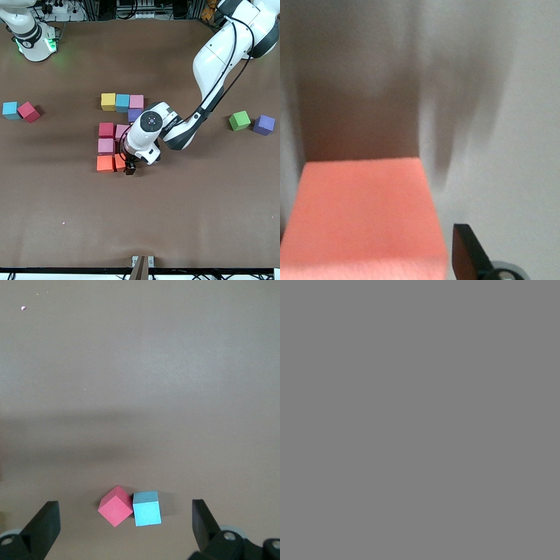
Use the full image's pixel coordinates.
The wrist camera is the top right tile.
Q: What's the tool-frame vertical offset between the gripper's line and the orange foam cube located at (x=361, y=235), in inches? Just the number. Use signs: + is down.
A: -1.0
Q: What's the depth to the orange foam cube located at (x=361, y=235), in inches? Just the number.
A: 4.5
